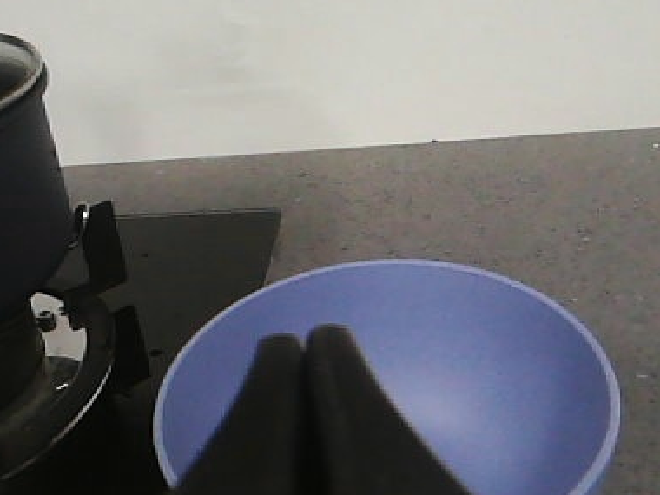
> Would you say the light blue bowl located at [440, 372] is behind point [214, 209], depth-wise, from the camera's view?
no
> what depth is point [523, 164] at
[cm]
About 58.2 centimetres.
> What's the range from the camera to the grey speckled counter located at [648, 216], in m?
Looks like 0.510 metres.
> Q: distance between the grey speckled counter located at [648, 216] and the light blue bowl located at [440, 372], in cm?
It's about 22.1 centimetres.
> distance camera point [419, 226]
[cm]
Close to 52.4 centimetres.
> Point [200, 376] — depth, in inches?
12.3 inches, roughly.
